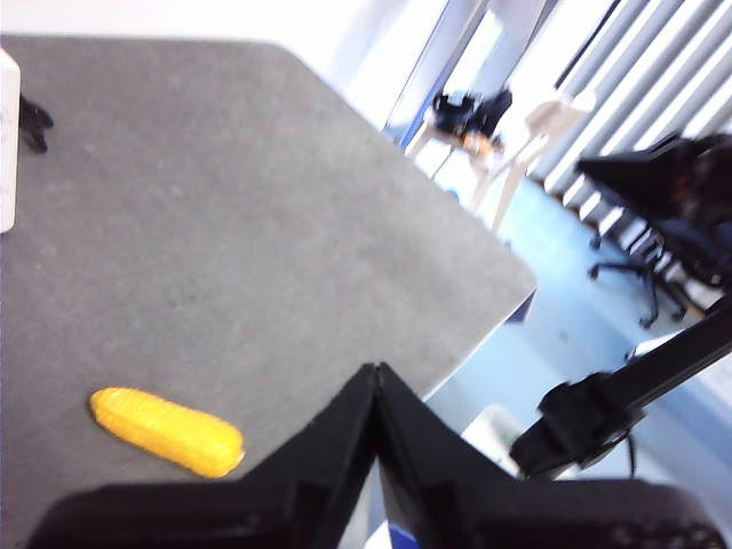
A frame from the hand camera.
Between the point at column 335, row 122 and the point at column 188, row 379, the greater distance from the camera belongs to the point at column 335, row 122.
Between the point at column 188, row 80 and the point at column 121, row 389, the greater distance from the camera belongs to the point at column 188, row 80.
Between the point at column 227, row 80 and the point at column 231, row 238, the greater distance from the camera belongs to the point at column 227, row 80.
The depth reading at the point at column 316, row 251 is 735mm.
